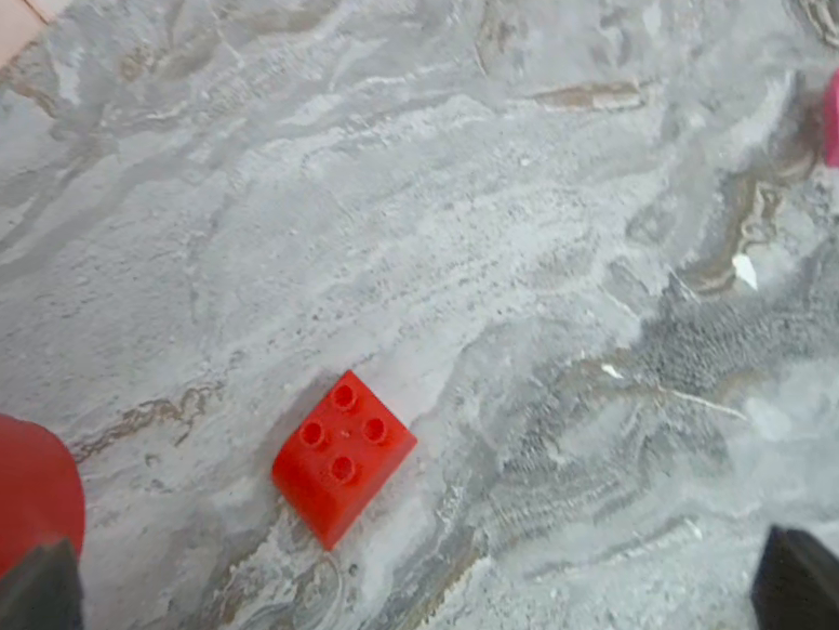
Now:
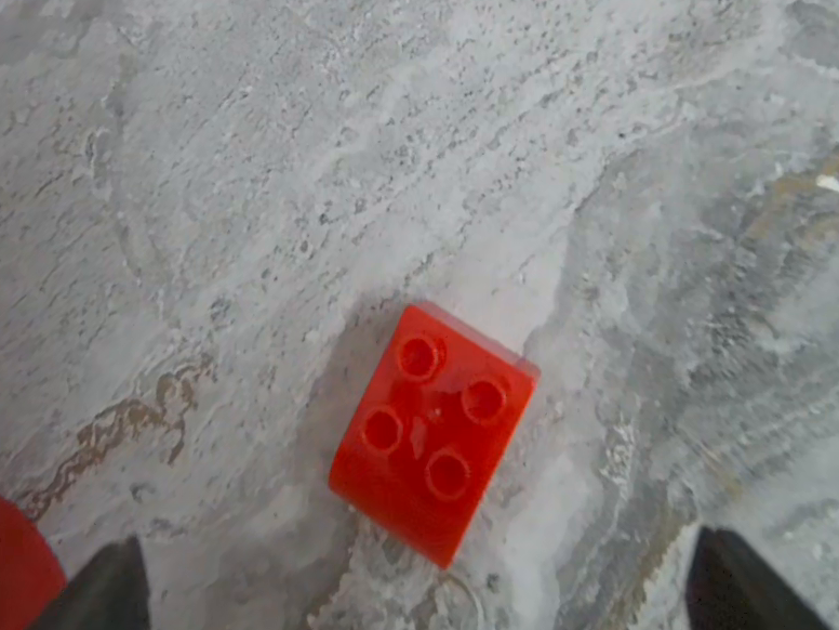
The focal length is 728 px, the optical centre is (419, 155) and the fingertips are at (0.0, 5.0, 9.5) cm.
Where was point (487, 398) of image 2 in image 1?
[377, 433]
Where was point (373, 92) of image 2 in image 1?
[365, 251]
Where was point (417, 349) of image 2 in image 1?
[346, 391]
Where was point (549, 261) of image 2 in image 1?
[440, 375]
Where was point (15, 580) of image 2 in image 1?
[50, 494]
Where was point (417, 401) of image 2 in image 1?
[339, 422]
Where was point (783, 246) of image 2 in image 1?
[574, 399]
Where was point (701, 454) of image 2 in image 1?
[499, 515]
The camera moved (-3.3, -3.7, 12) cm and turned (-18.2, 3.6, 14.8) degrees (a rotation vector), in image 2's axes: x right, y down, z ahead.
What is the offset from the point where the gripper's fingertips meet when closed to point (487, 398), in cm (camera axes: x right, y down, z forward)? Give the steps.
Same point in image 1: (377, 433)
Lens distortion: small
Without the rotation = (377, 433) rotated by (18.2, -3.6, -14.8) degrees = (375, 199)
Disparity in y = 199 - 398 = -199 px
Pixels from centre = 199 - 155 = 44 px
Depth = (focal length * move down - pixels from centre * move ahead) / disparity = (728 * (-3.7) - 44 * 12) / (-199) = (-2693.6 - 528) / (-199) = -3221.6 / (-199) = 16.2 cm
Right of the camera: about 1.5 cm
Down from the camera: about 5.1 cm
From the fingertips = (right, down, depth) - fingertips = (1.5, 5.1, 16.2) - (0.0, 5.0, 9.5) = (1.5, 0.1, 6.7) cm
If I closed now, would that point be between the fingertips? no
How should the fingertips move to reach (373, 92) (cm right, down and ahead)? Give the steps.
Same point in image 1: (365, 251)
Lens distortion: small
Without the rotation = (365, 251) rotated by (18.2, -3.6, -14.8) degrees = (315, 37)
Disparity in x = 315 - 373 = -58 px
Pixels from centre = 315 - 419 = -104 px
Depth = (focal length * move right - pixels from centre * move ahead) / disparity = (728 * (-3.3) - (-104) * 12) / (-58) = (-2402.4 - (-1248)) / (-58) = -1154.4 / (-58) = 19.9 cm
Right of the camera = (x - centre x) * depth / focal length = (373 - 419) * 19.9 / 728 = -1.3 cm
Down from the camera = (y - centre y) * depth / focal length = (92 - 155) * 19.9 / 728 = -1.7 cm
From the fingertips = (right, down, depth) - fingertips = (-1.3, -1.7, 19.9) - (0.0, 5.0, 9.5) = (-1.3, -6.7, 10.4) cm
If I closed now, would that point be between the fingertips? no
